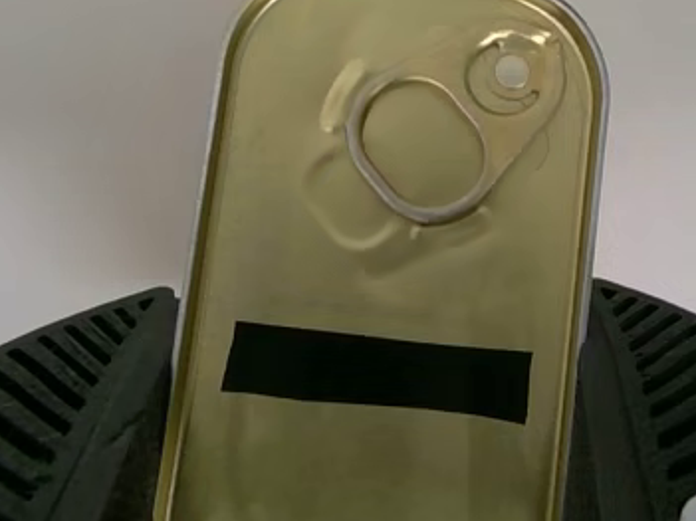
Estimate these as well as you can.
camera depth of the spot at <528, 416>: 0.111 m
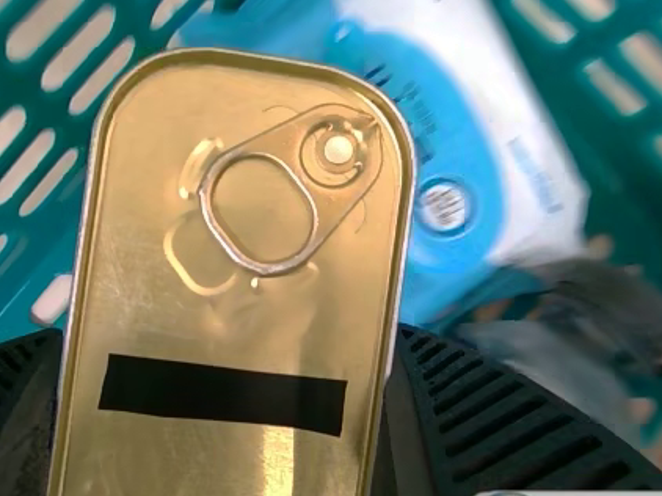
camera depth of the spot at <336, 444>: 0.111 m
